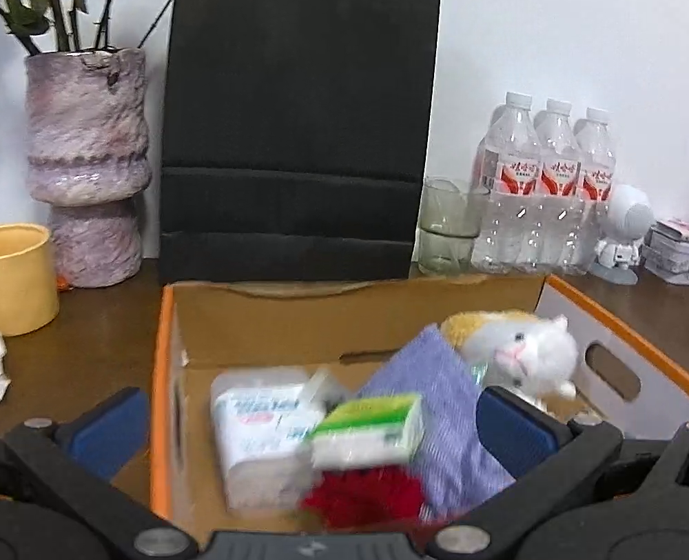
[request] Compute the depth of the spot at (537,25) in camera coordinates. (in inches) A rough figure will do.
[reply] Approx. 23 inches.
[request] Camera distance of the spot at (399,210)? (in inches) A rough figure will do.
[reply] Approx. 20 inches.
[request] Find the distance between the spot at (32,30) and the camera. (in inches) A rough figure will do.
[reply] Approx. 14 inches.
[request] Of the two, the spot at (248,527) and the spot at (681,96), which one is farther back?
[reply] The spot at (681,96).
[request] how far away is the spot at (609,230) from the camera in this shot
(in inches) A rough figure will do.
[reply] Approx. 26 inches.
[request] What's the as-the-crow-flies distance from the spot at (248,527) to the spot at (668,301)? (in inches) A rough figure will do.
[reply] Approx. 25 inches.
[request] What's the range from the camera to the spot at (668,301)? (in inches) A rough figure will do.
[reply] Approx. 24 inches.
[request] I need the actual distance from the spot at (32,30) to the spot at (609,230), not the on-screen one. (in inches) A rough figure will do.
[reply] Approx. 29 inches.
